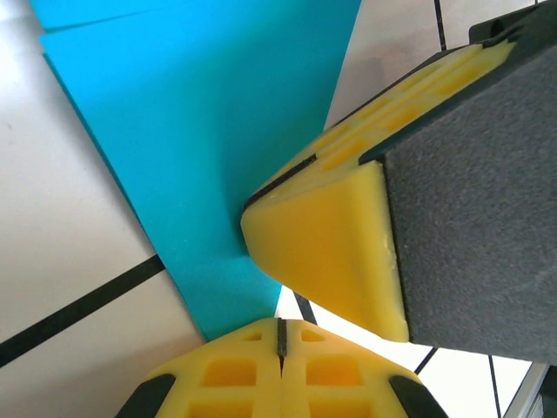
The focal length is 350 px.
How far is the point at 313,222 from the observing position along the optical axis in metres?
0.06

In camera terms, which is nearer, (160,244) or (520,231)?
(520,231)

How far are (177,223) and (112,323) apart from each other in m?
0.03

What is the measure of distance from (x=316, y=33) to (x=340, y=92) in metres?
0.02

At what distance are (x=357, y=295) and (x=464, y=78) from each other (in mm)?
43

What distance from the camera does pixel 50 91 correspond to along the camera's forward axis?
0.06 meters

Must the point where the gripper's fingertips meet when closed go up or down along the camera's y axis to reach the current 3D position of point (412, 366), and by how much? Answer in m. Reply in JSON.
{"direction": "down", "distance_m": 0.030}

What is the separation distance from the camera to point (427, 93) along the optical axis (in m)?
0.07

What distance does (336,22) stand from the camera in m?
0.10

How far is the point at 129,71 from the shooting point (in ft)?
0.22

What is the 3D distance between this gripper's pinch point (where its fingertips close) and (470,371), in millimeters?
136

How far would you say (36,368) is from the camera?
0.210 feet

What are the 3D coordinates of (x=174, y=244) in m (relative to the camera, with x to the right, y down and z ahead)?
(-0.023, 0.007, 0.076)

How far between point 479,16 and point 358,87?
0.09 meters

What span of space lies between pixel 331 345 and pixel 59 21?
0.08 m

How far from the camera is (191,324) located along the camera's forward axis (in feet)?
0.27

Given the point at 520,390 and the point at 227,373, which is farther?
the point at 520,390

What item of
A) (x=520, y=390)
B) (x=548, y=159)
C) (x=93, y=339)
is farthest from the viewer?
(x=520, y=390)

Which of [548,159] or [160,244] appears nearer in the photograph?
[548,159]

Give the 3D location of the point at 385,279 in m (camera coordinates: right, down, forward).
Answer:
(0.018, 0.012, 0.058)

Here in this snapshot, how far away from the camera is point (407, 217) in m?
0.05

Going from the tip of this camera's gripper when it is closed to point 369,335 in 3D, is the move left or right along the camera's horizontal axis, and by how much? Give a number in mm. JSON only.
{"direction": "right", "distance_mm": 32}

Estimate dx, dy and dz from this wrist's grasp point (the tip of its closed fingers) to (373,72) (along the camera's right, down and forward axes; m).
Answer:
(0.030, -0.079, 0.018)

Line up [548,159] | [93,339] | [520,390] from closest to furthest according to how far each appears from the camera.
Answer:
[548,159], [93,339], [520,390]

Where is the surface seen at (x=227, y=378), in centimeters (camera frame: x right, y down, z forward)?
(-1.1, 3.6, 7.3)

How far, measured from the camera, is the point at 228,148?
3.26 inches
